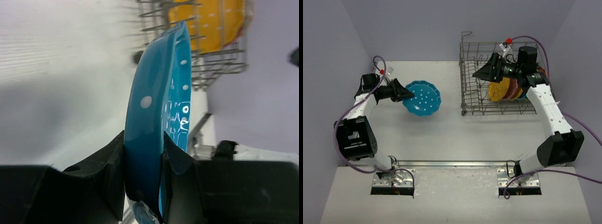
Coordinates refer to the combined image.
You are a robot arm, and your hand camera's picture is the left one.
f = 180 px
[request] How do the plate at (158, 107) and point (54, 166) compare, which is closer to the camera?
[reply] the plate at (158, 107)
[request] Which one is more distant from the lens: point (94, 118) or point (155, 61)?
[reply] point (94, 118)
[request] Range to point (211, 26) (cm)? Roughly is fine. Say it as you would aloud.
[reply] fifty centimetres
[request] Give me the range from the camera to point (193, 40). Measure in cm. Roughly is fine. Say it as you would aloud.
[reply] fifty-one centimetres
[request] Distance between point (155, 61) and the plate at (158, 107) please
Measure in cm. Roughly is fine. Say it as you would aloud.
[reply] three centimetres
